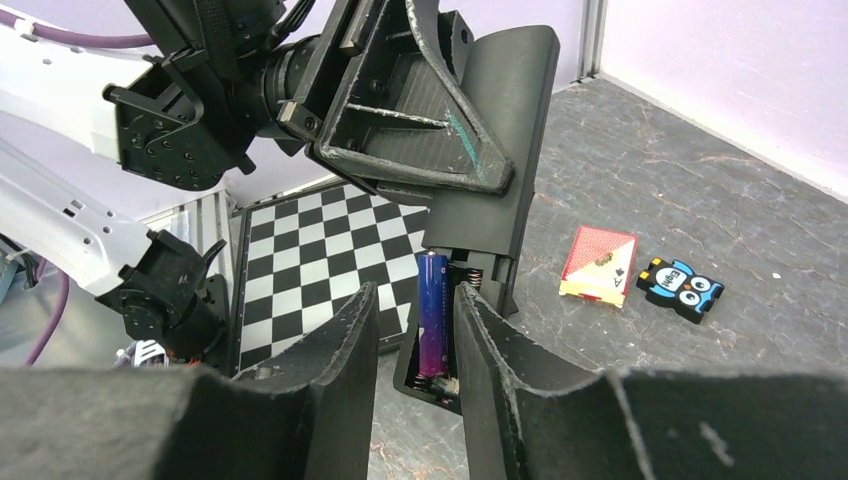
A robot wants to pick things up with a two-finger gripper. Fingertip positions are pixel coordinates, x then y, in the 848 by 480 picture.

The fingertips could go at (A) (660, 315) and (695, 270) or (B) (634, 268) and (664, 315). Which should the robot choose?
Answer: A

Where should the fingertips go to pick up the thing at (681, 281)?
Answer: [[648, 314], [701, 270]]

